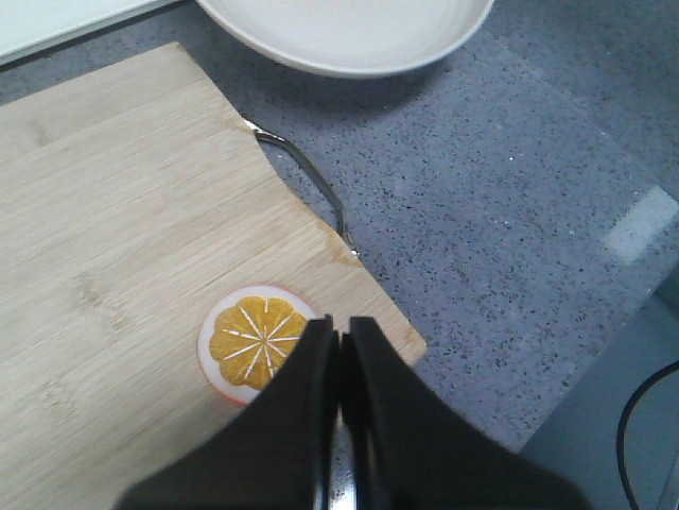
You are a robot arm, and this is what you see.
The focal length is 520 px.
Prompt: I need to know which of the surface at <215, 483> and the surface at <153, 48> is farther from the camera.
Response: The surface at <153, 48>.

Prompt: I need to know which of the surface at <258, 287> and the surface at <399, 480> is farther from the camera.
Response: The surface at <258, 287>.

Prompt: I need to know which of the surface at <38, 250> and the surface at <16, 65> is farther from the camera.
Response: The surface at <16, 65>.

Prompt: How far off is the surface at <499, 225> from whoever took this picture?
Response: Roughly 32.3cm.

